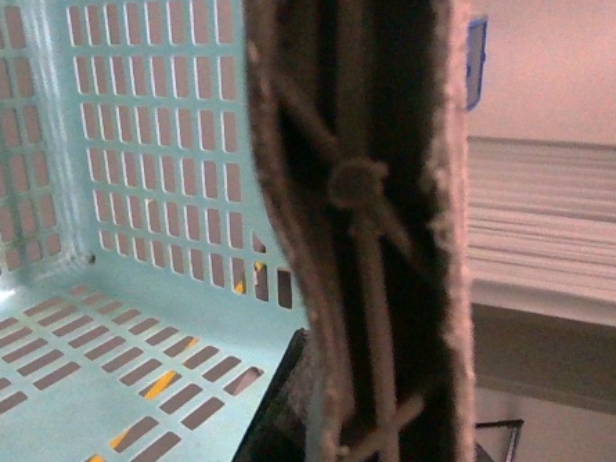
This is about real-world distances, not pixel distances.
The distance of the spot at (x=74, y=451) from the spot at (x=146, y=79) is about eighteen centimetres.
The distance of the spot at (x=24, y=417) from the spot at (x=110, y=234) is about twelve centimetres.
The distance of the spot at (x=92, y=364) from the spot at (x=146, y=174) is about eleven centimetres.
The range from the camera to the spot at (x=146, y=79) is twenty-nine centimetres.
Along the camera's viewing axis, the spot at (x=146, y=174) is thirty-one centimetres out.
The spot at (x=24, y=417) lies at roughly twenty-five centimetres from the camera.
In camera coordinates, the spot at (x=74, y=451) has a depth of twenty-three centimetres.
